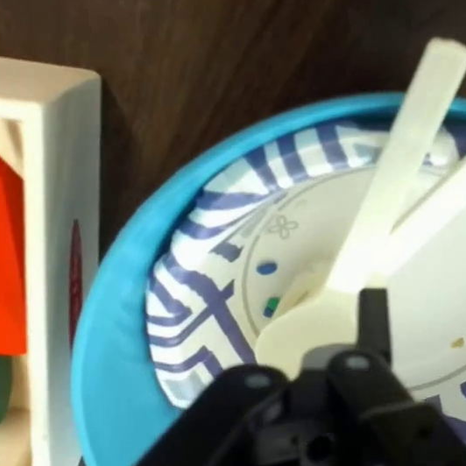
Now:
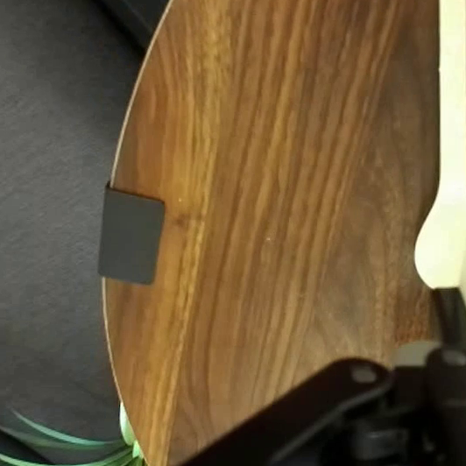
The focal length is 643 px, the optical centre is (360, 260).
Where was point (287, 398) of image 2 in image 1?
on the gripper
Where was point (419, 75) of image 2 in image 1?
out of view
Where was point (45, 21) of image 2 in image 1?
out of view
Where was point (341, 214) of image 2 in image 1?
out of view
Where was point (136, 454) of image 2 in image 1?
out of view
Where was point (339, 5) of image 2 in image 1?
out of view
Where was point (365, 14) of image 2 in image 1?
out of view
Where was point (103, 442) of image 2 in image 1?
out of view
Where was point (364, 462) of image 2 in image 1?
on the gripper
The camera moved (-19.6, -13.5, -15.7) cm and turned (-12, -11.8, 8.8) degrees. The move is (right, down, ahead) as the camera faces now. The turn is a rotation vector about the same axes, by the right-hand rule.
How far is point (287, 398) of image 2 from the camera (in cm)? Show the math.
In image 1: it moves with the camera, so can't triangulate
Depth by eye ≈ 11.3 cm
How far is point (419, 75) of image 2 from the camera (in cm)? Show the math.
In image 1: out of view, so can't triangulate
Depth by eye ≈ 27.6 cm
